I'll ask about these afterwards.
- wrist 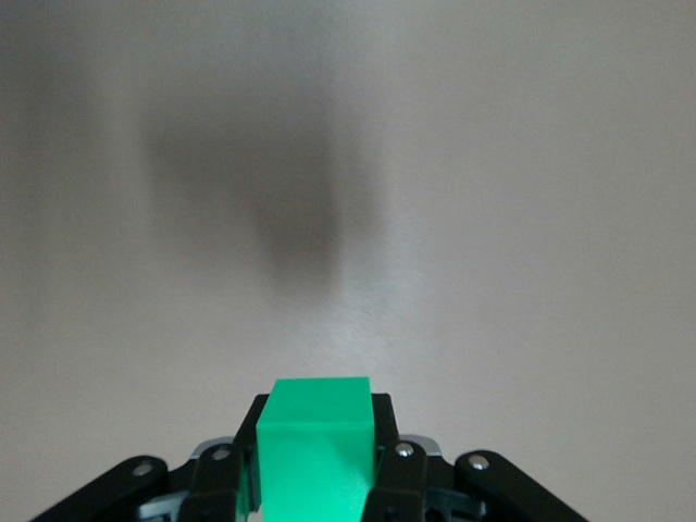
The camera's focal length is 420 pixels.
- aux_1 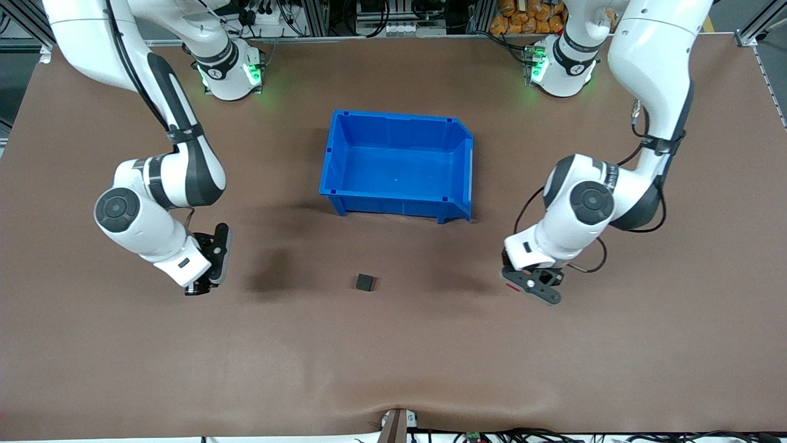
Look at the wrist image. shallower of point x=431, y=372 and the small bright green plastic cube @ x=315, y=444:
the small bright green plastic cube @ x=315, y=444
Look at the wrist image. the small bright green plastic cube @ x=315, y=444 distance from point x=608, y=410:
10.4 inches
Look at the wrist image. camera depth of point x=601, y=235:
11.0 inches
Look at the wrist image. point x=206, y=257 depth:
10.4 inches
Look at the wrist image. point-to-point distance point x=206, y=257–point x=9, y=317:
5.1 inches
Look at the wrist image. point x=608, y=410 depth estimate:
11.6 inches
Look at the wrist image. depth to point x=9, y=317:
10.3 inches
